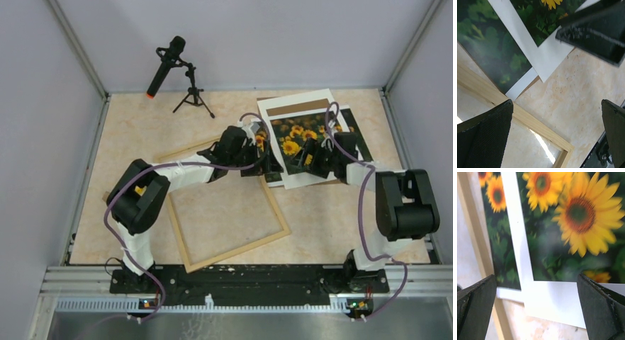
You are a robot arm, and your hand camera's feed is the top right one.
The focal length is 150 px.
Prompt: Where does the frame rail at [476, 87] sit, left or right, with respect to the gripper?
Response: left

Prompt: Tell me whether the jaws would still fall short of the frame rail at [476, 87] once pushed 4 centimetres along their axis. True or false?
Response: False

